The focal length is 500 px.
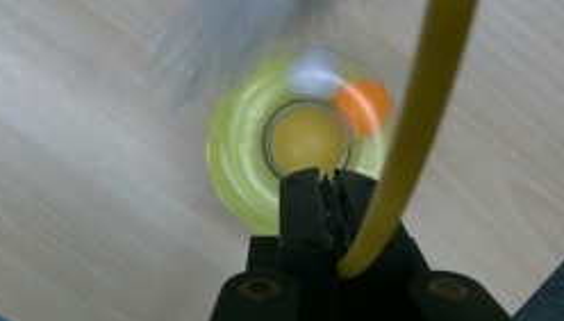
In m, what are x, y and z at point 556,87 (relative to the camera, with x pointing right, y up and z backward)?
(0.154, 0.041, -0.277)

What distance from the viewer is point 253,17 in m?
0.269

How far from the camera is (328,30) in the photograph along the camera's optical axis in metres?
0.270

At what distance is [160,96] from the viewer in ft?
0.907

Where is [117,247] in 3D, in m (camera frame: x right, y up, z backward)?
(-0.099, -0.052, -0.294)

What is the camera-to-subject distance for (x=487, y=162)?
0.285 metres

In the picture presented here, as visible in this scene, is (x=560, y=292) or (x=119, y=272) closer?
(x=119, y=272)

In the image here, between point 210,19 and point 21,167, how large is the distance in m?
0.138

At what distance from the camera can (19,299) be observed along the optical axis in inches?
11.84

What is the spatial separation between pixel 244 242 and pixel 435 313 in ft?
0.764

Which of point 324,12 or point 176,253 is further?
point 176,253

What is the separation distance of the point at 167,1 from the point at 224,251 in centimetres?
14.5

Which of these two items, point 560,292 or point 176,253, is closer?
point 176,253

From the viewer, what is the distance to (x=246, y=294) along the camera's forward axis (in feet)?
0.237

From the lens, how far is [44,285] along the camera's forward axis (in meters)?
0.299

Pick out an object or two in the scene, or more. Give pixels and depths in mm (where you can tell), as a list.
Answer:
- round yellow toy (303, 140)
- yellow wand (421, 87)
- grey feather (242, 3): 267 mm

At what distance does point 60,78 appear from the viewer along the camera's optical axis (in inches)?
10.79

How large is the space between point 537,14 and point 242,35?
0.161 metres
